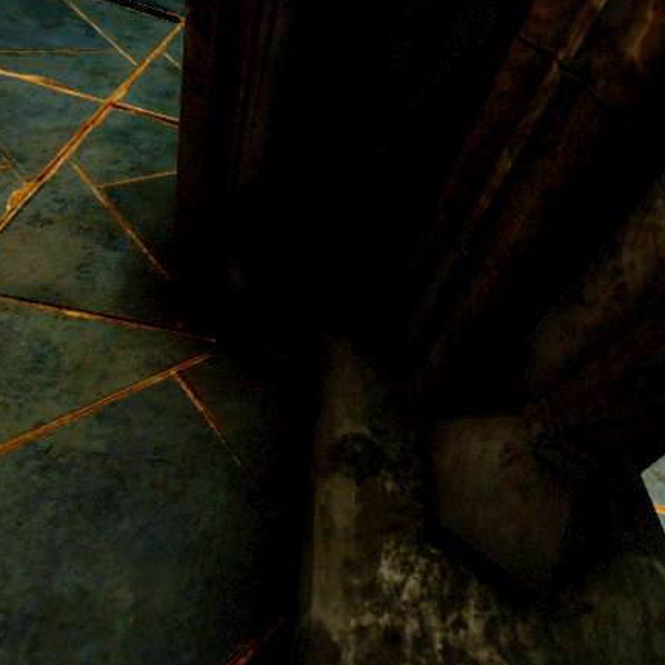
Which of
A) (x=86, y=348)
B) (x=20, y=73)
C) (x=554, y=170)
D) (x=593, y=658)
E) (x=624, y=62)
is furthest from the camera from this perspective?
(x=20, y=73)

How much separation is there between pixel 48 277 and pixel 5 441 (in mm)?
498

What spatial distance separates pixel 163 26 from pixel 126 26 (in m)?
0.21

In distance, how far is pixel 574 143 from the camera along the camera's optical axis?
555 mm

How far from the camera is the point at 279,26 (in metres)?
0.76

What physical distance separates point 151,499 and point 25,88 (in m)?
1.73

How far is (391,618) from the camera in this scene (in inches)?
29.3

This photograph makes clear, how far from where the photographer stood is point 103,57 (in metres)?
2.25

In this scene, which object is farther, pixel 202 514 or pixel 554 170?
pixel 202 514

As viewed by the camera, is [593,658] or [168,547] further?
[168,547]

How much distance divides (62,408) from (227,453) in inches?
14.4

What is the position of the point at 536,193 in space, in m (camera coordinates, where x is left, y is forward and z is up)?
(-0.27, 0.62, 0.18)

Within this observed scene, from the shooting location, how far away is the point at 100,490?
104 centimetres

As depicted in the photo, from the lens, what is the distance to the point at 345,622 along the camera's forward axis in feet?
2.38

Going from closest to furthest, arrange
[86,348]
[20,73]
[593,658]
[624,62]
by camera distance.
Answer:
[624,62] < [593,658] < [86,348] < [20,73]

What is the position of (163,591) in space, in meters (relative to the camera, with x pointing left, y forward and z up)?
(0.30, 0.95, -0.47)

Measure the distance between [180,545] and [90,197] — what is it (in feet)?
3.79

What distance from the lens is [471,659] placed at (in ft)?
2.40

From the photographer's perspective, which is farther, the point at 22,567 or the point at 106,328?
the point at 106,328

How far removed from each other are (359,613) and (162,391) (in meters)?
0.70

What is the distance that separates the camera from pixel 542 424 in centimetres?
73

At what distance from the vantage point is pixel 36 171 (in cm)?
162

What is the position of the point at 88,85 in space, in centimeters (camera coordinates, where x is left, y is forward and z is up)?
(100, 206, 103)
